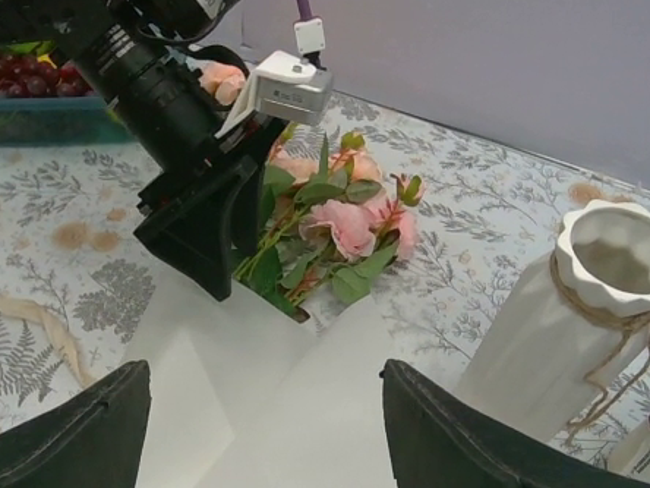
In this frame rotated by 180 degrees, is the vase at (577,307) to the right or left of the flowers at (343,226)?
left

The arm must reach the flowers at (343,226), starting from the vase at (577,307); which direction across the image is that, left or right?
left

Suppose someone stood far beyond both objects, looking straight back toward the camera. Which would be nearer to them, the vase at (577,307) or the flowers at (343,226)?
the flowers

Towing the flowers at (343,226) and the vase at (577,307) away from the lens together, is the vase at (577,307) the trailing one?
yes

